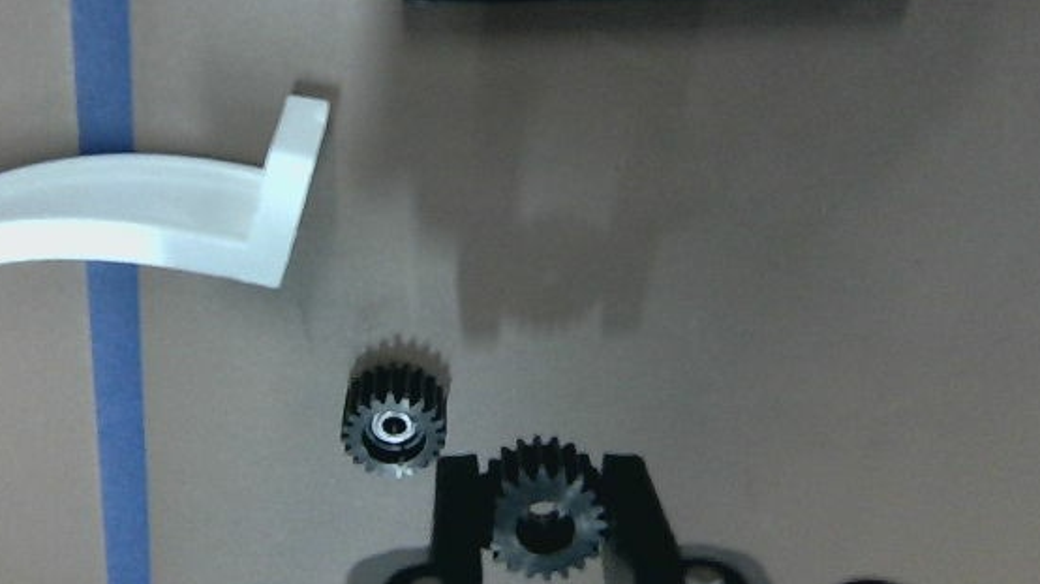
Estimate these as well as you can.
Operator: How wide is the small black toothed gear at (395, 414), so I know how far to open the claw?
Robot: ~2.1 cm
